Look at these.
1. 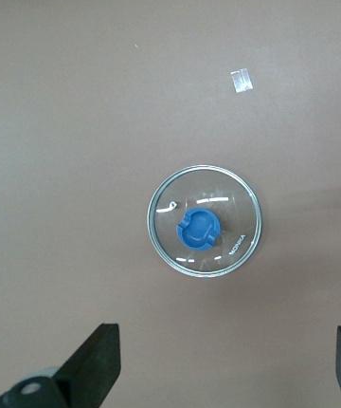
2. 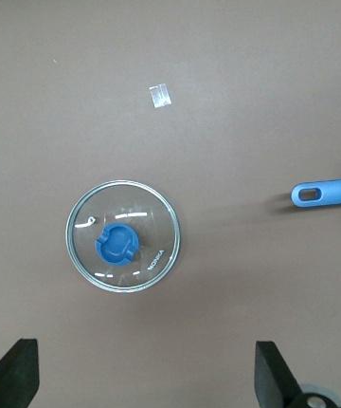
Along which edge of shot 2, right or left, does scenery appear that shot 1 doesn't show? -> Right
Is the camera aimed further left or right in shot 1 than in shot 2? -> Left
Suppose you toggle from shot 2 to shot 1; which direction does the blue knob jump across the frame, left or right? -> Right
